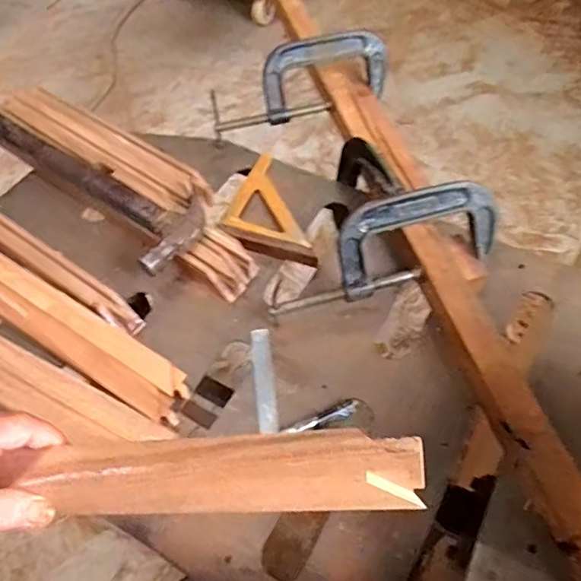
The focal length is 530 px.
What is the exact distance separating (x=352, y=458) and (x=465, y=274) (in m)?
0.375

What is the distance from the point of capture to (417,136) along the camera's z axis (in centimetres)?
194.4

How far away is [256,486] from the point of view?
300mm

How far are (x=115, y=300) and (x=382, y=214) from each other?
0.318 m

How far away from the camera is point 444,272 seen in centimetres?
60.9

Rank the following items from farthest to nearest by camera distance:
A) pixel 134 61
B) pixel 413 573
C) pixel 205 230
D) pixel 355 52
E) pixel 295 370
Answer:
pixel 134 61 > pixel 355 52 > pixel 205 230 > pixel 295 370 > pixel 413 573

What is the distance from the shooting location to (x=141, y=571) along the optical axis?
121.7 centimetres

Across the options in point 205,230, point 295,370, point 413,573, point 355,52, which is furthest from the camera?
point 355,52

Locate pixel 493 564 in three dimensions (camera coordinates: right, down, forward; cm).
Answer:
(18.3, 24.7, 47.8)

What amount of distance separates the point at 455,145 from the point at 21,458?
1.909m

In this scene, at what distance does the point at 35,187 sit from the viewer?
2.413ft

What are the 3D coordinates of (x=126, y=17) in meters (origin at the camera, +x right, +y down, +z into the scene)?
(-0.742, -1.235, 2.407)

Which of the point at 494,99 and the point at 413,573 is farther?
the point at 494,99

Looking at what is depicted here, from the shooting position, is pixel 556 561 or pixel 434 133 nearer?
pixel 556 561

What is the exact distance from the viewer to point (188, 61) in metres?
2.278

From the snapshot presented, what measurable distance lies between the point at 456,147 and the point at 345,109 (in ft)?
4.340

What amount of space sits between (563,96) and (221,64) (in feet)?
4.620

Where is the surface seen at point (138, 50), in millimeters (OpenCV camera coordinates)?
(-662, -1047, 2318)

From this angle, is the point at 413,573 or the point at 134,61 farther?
the point at 134,61

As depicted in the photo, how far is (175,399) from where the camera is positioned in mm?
542

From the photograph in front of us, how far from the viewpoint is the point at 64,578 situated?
1.222 meters

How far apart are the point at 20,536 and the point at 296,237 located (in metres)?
1.078

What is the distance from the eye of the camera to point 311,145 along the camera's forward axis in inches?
78.32
